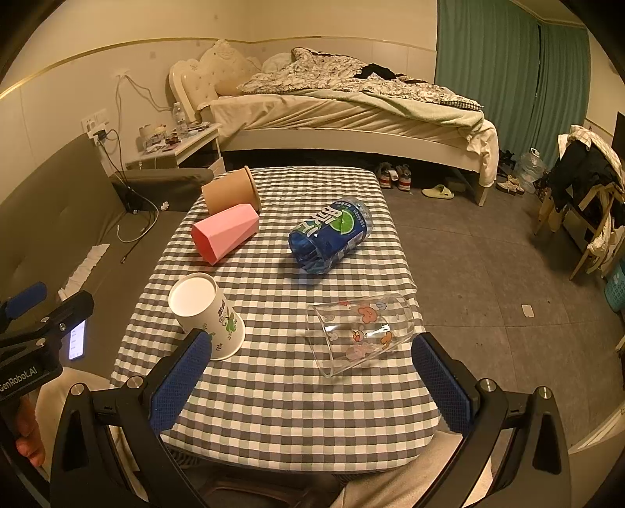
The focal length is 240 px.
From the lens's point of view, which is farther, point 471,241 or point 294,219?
point 471,241

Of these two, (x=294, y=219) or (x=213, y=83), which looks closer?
(x=294, y=219)

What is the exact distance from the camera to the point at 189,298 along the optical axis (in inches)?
8.14

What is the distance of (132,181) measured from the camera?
771mm

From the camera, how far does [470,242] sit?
1.13 m

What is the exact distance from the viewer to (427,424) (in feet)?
0.60

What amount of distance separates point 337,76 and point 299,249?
1.63 m

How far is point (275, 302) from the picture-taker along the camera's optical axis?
0.30m

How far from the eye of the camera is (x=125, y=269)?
2.005ft

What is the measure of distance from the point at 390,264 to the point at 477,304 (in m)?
0.82

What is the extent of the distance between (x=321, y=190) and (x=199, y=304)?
0.35m

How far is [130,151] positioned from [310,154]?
3.814ft

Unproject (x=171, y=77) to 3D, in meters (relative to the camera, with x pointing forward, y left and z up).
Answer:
(0.966, 0.876, 1.146)

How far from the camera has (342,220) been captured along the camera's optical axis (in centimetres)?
30.5

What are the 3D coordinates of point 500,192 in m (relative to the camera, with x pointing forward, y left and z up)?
(1.572, -1.656, 0.615)

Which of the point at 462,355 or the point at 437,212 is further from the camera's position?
the point at 437,212

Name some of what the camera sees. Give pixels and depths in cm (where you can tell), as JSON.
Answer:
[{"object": "brown paper cup", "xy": [231, 191], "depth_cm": 36.4}, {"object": "pink faceted cup", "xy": [227, 232], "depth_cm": 32.0}, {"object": "clear plastic cup", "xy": [359, 332]}, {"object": "checked tablecloth", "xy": [274, 410], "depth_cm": 20.3}, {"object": "blue printed cup", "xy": [332, 240], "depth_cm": 29.3}, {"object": "white paper cup", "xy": [209, 316], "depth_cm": 20.4}]

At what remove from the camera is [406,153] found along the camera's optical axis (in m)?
1.26
